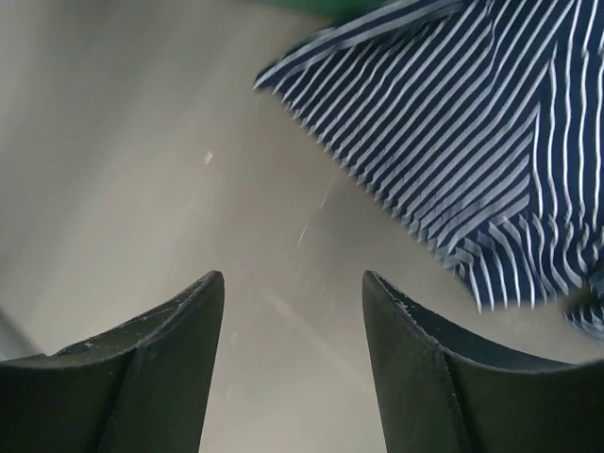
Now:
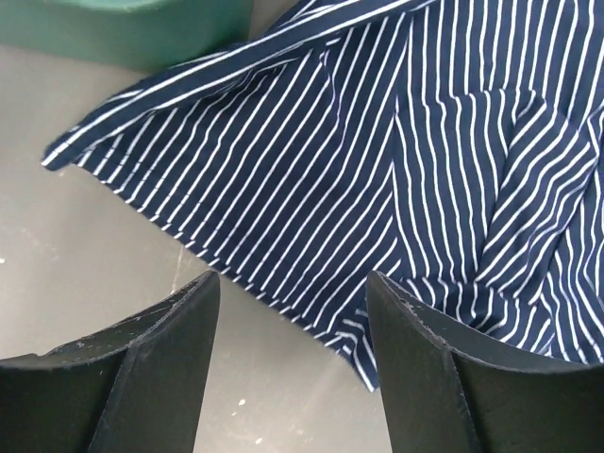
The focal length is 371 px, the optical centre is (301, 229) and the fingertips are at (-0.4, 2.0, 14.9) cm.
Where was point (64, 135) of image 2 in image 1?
[273, 63]
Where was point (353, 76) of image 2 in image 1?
[515, 23]
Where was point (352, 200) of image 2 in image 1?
[492, 138]
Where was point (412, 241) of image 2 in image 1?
[545, 182]
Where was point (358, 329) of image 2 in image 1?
[475, 255]
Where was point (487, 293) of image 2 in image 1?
out of view
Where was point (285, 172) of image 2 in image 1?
[434, 107]
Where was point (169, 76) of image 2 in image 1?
[356, 18]
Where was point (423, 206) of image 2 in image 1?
[563, 150]
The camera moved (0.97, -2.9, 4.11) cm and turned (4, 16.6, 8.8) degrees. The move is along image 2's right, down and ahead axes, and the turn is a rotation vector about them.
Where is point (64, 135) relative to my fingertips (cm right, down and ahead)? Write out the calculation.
Same point in image 1: (273, 63)
Lens distortion: small
Without the rotation = (273, 63) rotated by (-4, -16.6, -8.8) degrees = (137, 97)
Disparity in x = 137 - 64 = 73 px
Pixels from centre = 137 - 301 = -164 px
Depth = (focal length · move right - pixels from centre · move ahead) / disparity = (371 · 0.97 - (-164) · 4.11) / 73 = (359.87 - (-674.04)) / 73 = 1033.91 / 73 = 14.2 cm
Right of the camera = (x - centre x) · depth / focal length = (64 - 301) · 14.2 / 371 = -9.1 cm
Down from the camera = (y - centre y) · depth / focal length = (135 - 229) · 14.2 / 371 = -3.6 cm
From the fingertips = (right, down, depth) - fingertips = (-9.1, -3.6, 14.2) - (-0.4, 2.0, 14.9) = (-8.7, -5.6, -0.7) cm
Between the fingers? no
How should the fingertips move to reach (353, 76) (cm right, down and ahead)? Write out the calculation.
Same point in image 1: (515, 23)
Lens distortion: small, but there's too little parallax to triangulate reliably
Estimated depth ≈ 16.3 cm
Right of the camera = (x - centre x) · depth / focal length = (353 - 301) · 16.3 / 371 = 2.3 cm
Down from the camera = (y - centre y) · depth / focal length = (76 - 229) · 16.3 / 371 = -6.7 cm
From the fingertips = (right, down, depth) - fingertips = (2.3, -6.7, 16.3) - (-0.4, 2.0, 14.9) = (2.7, -8.7, 1.4) cm
Between the fingers? no
